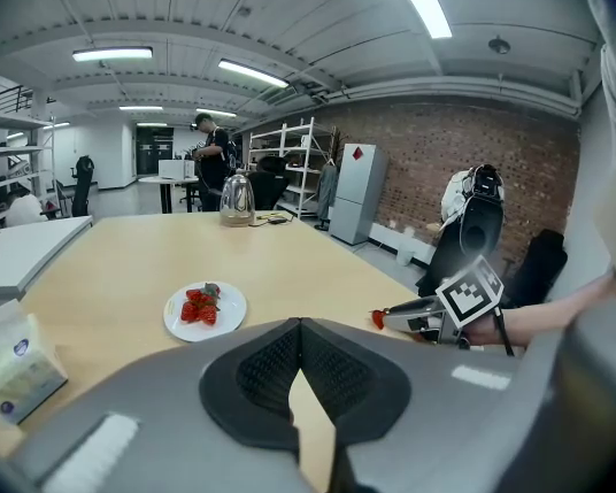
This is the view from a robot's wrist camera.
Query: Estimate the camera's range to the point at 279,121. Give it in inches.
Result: Close to 163.5 in.
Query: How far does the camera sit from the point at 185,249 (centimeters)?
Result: Looks like 45.7 cm.
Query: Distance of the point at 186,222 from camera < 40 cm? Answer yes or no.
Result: No
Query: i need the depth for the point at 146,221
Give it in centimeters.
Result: Close to 57.4 cm.
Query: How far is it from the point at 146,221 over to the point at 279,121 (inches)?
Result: That's roughly 195.0 in.
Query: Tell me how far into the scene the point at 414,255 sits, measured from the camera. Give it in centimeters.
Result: Roughly 249.8 cm from the viewpoint.
